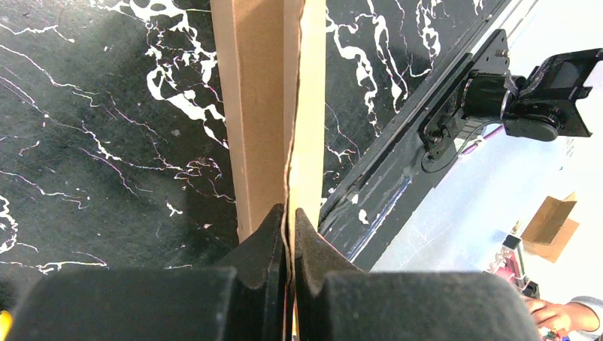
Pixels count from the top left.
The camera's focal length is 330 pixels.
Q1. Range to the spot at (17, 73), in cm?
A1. Close to 17.8 cm.

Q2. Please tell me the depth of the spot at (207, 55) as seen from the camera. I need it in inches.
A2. That's 9.4 in.

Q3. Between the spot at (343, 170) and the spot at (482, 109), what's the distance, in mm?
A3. Straight line: 212 mm.

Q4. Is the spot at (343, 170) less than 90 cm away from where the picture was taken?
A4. yes

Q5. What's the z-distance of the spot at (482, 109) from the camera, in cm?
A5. Somewhere near 42.2 cm.

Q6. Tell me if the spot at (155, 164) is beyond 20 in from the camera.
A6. no

